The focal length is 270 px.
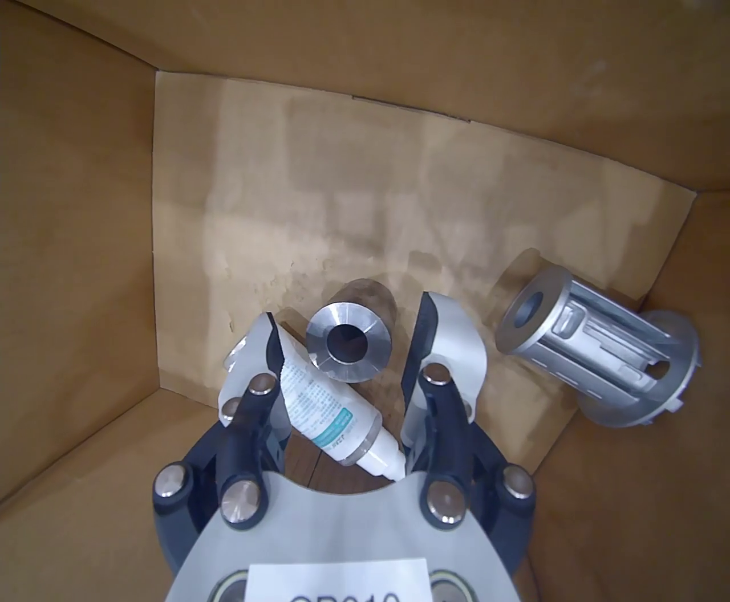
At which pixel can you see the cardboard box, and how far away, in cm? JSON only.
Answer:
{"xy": [80, 228], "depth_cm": 13.5}

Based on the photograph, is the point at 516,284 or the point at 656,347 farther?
the point at 516,284

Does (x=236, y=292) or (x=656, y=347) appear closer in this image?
(x=656, y=347)

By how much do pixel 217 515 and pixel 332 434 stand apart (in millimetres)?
101

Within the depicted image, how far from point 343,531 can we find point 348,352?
0.243 ft

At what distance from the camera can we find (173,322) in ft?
0.652

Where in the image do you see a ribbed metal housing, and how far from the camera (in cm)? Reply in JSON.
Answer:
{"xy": [599, 348], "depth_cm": 10.7}

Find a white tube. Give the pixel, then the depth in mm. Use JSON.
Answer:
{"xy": [325, 410], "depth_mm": 153}

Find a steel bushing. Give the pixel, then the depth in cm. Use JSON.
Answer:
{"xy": [349, 345], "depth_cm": 12.8}

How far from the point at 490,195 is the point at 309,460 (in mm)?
202

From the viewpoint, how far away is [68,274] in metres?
0.137

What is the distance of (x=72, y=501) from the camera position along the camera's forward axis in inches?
5.33

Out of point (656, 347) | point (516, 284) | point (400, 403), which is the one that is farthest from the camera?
point (400, 403)

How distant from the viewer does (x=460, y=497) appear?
58mm

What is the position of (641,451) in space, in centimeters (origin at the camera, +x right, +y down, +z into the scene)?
(13.3, 6.9, 11.6)

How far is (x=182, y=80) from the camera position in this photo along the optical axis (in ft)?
0.477

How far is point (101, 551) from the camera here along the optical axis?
12.1 cm

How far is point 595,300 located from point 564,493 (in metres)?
0.121

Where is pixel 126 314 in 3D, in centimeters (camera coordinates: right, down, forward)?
(-15.0, 0.9, 17.8)

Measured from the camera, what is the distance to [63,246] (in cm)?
13.0

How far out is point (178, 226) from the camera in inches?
6.88
